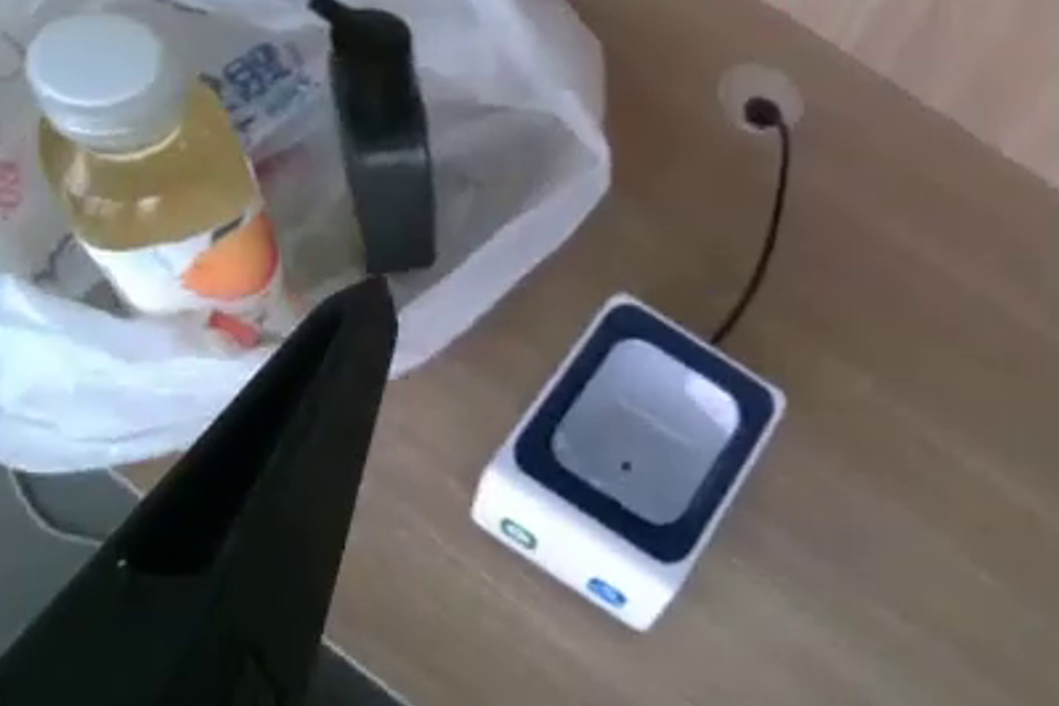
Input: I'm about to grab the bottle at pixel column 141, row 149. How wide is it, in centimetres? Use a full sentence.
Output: The width across the bottle at pixel column 141, row 149 works out to 6.0 cm.
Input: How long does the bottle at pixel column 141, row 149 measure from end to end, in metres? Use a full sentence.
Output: The longest visible dimension of the bottle at pixel column 141, row 149 is 0.123 m.
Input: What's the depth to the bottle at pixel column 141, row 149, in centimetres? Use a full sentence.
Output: The depth of the bottle at pixel column 141, row 149 is 28.0 cm.
